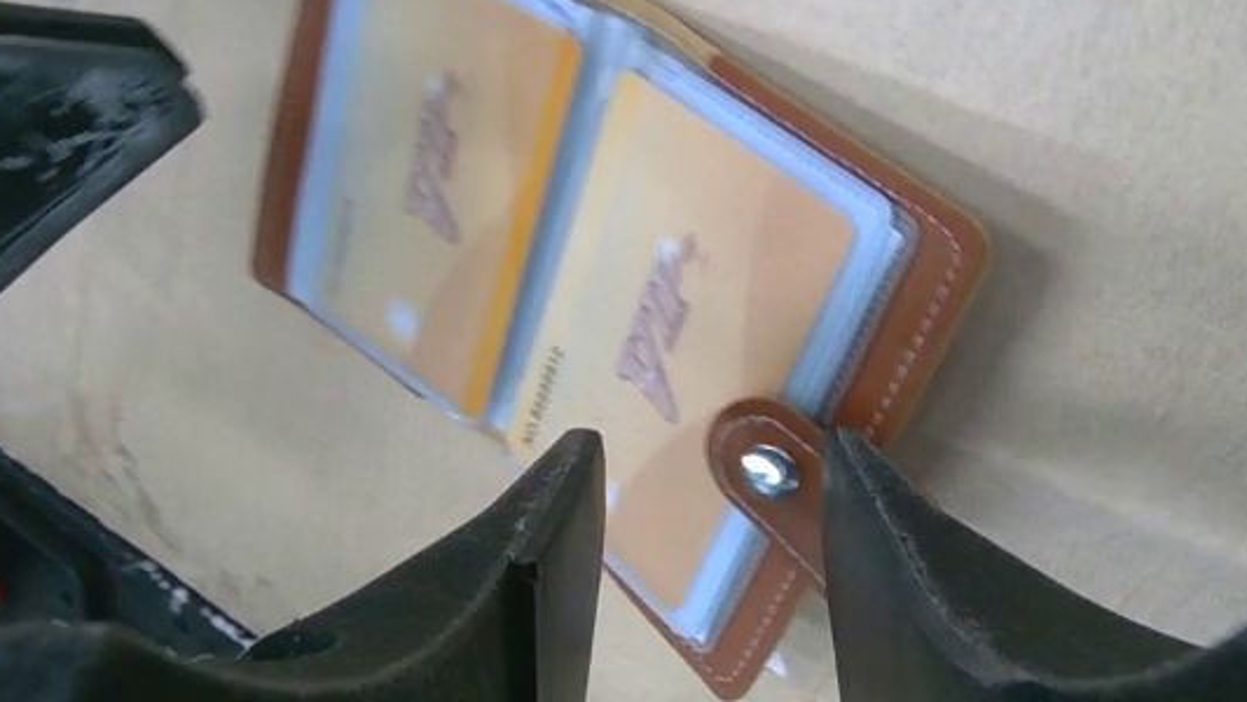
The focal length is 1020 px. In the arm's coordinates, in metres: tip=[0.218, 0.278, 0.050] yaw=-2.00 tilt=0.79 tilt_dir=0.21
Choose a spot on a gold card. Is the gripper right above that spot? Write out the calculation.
Gold card: pixel (705, 251)
Where the gripper would land: (785, 401)
Offset right in the picture: about -0.018 m
Offset up in the picture: about 0.023 m
Picture right, in the arm's axes = (cos(yaw), sin(yaw)) = (cos(-2.00), sin(-2.00)) = (-0.416, -0.909)
Picture up, in the arm's axes = (-sin(yaw), cos(yaw)) = (0.909, -0.416)
Move = offset right * picture right + offset up * picture up = -0.018 * (-0.416, -0.909) + 0.023 * (0.909, -0.416) = (0.028, 0.007) m
Target = tip + move = (0.218, 0.278) + (0.028, 0.007) = (0.246, 0.285) m
Length of the move = sqrt(0.028^2 + 0.007^2) = 0.029 m
Lined up (within 0.02 m)? 0.029 >= 0.02, so no
